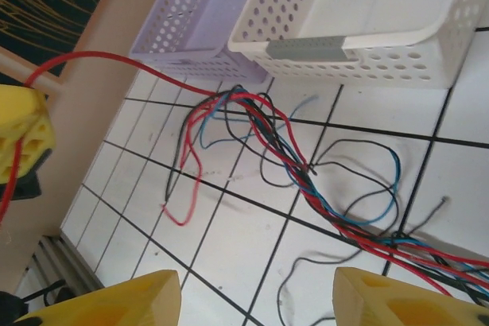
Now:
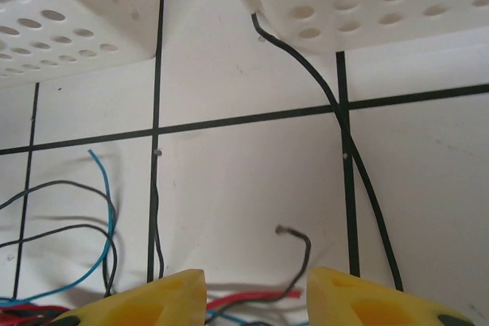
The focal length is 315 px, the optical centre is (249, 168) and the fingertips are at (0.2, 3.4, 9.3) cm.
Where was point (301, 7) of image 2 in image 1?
out of view
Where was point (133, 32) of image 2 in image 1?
[448, 71]
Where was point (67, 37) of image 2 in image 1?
[405, 66]
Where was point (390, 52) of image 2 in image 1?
out of view
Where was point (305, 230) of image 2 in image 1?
out of view
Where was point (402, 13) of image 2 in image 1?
out of view
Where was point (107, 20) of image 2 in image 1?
[443, 62]
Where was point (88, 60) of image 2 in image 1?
[399, 80]
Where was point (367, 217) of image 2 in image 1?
out of view
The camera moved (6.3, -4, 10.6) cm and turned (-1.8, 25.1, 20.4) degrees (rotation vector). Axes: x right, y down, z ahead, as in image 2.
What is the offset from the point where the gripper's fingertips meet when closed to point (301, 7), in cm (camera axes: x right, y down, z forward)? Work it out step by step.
In image 1: out of view, so can't triangulate
Estimated depth ≈ 10.6 cm
Right of the camera = (x - centre x) × depth / focal length = (301 - 249) × 10.6 / 315 = 1.7 cm
Down from the camera = (y - centre y) × depth / focal length = (7 - 168) × 10.6 / 315 = -5.4 cm
Offset = (right, down, depth) - fingertips = (1.7, -5.4, 10.6) - (0.2, 3.4, 9.3) = (1.5, -8.8, 1.3) cm
Would closing now pinch that exact spot? no
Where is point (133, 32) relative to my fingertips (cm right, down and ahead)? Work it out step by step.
In image 1: (448, 71)
Lens distortion: small
Corrected for the turn = (448, 71) rotated by (1.8, -25.1, -20.4) degrees = (252, 40)
Disparity in x = 252 - 133 = 119 px
Pixels from centre = 252 - 249 = 3 px
Depth = (focal length × move right - pixels from centre × move ahead) / disparity = (315 × 6.3 - 3 × 10.6) / 119 = (1984.5 - 31.8) / 119 = 1952.7 / 119 = 16.4 cm
Right of the camera = (x - centre x) × depth / focal length = (133 - 249) × 16.4 / 315 = -6.0 cm
Down from the camera = (y - centre y) × depth / focal length = (32 - 168) × 16.4 / 315 = -7.1 cm
Offset = (right, down, depth) - fingertips = (-6.0, -7.1, 16.4) - (0.2, 3.4, 9.3) = (-6.2, -10.5, 7.1) cm
Would closing now pinch that exact spot? no
